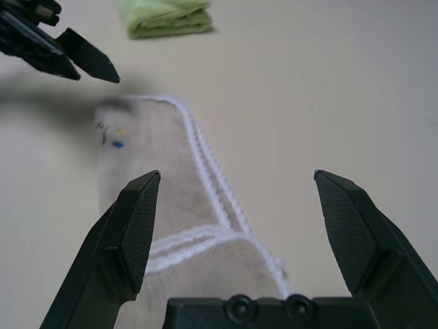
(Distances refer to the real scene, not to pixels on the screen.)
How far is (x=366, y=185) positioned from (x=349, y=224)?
0.647 ft

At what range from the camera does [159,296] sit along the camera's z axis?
0.529ft

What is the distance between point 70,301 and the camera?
6.3 centimetres

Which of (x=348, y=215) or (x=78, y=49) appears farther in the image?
(x=78, y=49)

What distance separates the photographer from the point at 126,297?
8.9 cm

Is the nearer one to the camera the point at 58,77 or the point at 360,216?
the point at 360,216

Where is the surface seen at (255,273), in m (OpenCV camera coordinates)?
(0.026, 0.070, 0.173)

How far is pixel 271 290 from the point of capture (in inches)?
6.55

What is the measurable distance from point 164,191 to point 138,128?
80 mm

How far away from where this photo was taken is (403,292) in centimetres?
6.9

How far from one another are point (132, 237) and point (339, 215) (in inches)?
2.91

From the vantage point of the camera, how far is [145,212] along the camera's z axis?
104mm

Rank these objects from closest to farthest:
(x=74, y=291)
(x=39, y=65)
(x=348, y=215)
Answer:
(x=74, y=291) → (x=348, y=215) → (x=39, y=65)

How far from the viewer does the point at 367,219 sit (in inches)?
3.24

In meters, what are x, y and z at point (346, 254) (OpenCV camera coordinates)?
(0.045, 0.031, 0.092)

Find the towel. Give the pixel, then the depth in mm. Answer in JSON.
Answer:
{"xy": [150, 165], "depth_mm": 236}

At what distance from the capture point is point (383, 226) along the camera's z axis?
0.079 meters
